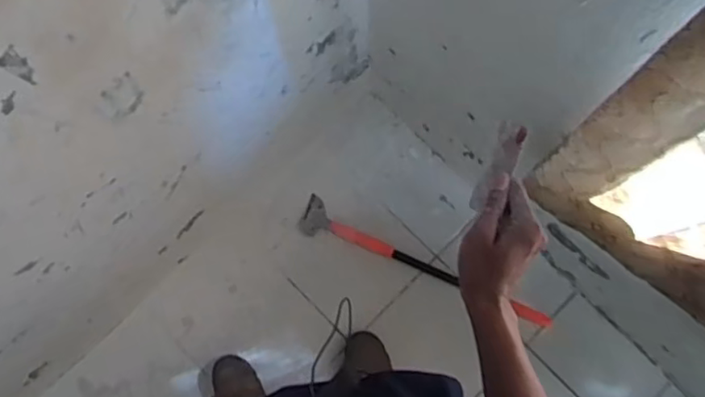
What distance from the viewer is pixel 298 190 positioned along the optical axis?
1.620 metres

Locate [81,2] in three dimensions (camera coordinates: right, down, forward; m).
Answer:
(-0.281, -0.203, 0.673)

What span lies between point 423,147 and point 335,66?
1.180ft

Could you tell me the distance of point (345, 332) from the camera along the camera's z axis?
5.059 ft

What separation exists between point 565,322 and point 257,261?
2.607ft

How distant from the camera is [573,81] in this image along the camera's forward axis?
912 mm

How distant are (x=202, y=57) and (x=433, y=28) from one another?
1.341 ft

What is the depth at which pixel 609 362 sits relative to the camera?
162.8 cm

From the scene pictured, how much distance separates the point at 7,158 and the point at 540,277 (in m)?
1.262

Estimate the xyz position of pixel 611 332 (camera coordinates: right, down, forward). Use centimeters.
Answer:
(62.8, 32.4, 157.5)

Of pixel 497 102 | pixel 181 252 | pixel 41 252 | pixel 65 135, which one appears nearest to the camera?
pixel 65 135

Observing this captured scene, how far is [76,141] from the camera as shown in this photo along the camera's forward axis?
860 millimetres

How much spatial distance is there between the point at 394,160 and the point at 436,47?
20.30 inches

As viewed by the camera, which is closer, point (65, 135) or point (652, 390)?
point (65, 135)

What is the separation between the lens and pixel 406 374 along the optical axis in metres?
0.711

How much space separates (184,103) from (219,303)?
69.2 cm

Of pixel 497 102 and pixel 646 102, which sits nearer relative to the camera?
pixel 646 102

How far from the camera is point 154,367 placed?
61.36 inches

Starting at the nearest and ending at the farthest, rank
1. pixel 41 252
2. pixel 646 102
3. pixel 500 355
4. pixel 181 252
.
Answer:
1. pixel 500 355
2. pixel 646 102
3. pixel 41 252
4. pixel 181 252

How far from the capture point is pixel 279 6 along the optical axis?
994mm

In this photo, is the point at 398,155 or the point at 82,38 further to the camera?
the point at 398,155

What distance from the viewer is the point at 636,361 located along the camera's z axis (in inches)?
62.02

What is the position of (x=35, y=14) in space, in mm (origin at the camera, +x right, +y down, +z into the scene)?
(-310, -179, 634)
